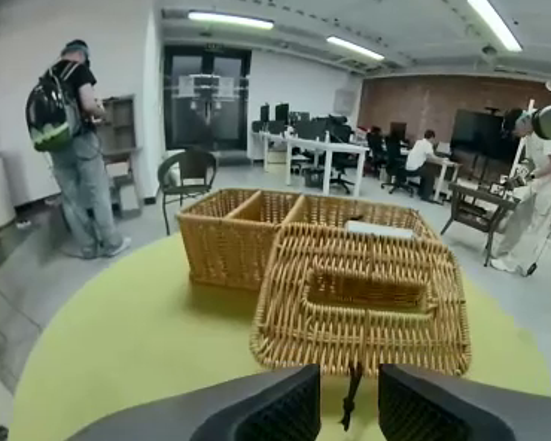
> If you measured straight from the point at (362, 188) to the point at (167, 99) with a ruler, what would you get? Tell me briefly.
roughly 4.33 m
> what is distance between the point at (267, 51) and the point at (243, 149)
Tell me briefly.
approx 2.28 m
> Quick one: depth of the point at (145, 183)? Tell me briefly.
Roughly 2.74 m from the viewpoint.
